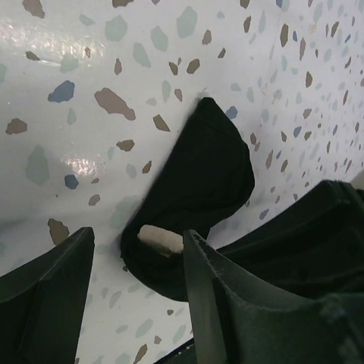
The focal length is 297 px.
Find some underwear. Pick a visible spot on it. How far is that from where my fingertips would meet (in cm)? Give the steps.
Where the fingertips would meet: at (137, 233), depth: about 14.8 cm
Underwear: at (199, 178), depth: about 23.2 cm
Forward = object depth - fingertip depth = 23.2 - 14.8 = 8.4 cm
Right of the fingertips: about 4.3 cm
Down from the fingertips: about -2.9 cm
Distance = sqrt(forward^2 + right^2 + down^2) = sqrt(8.4^2 + 4.3^2 + (-2.9)^2) = 9.9 cm
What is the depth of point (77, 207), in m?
0.177
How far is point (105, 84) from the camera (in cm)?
16.7
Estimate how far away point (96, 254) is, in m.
0.196
